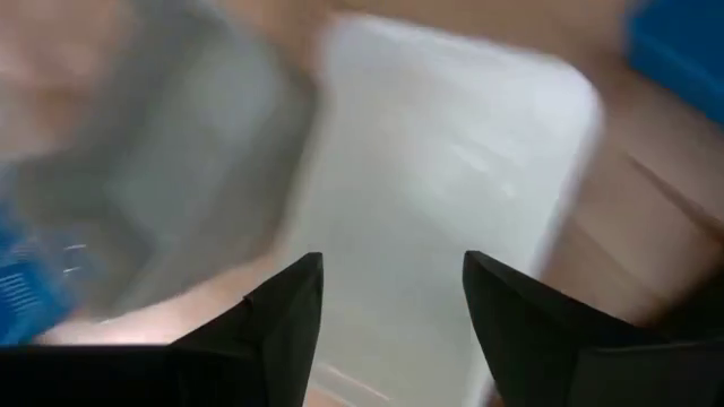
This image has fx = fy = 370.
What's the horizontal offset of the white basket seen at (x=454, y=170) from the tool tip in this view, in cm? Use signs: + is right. 5.8
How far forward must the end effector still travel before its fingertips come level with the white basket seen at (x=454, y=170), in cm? 17.7
